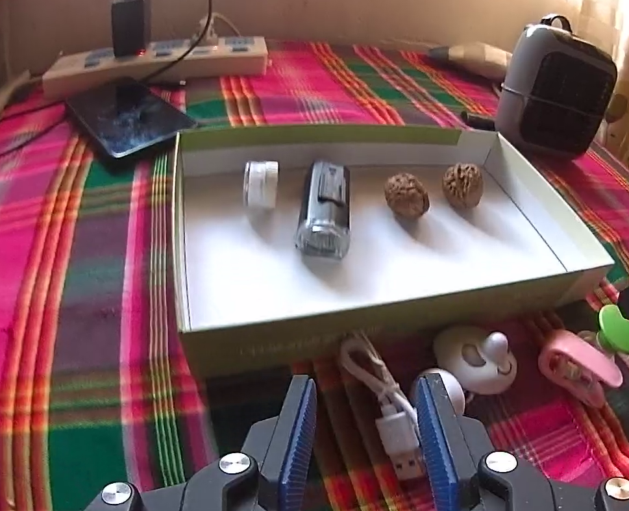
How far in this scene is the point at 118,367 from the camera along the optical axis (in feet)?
0.518

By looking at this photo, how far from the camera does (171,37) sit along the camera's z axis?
483 millimetres

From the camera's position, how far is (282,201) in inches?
9.62

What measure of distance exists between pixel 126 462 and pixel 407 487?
0.112 m

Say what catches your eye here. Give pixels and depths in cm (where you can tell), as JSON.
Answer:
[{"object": "white USB cable", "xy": [385, 409]}, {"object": "black-and-silver gadget", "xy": [325, 219], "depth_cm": 20.5}, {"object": "small white jar", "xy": [260, 180], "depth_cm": 21.9}]

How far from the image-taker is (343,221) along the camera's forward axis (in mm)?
209

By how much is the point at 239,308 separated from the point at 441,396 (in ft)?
0.366

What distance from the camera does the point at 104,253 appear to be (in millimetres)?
203

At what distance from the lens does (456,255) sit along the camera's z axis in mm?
230

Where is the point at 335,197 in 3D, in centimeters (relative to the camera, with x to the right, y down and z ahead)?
(1.1, -3.2, 21.7)

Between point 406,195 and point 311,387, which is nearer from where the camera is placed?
point 311,387

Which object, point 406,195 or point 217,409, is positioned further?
point 406,195

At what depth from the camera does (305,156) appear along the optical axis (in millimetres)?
265

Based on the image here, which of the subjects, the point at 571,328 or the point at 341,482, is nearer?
the point at 341,482

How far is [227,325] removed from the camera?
13.6cm

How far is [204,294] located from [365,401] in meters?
0.091

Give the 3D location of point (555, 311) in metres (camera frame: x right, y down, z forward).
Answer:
(0.143, 0.032, 0.206)

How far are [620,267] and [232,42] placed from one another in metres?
0.446
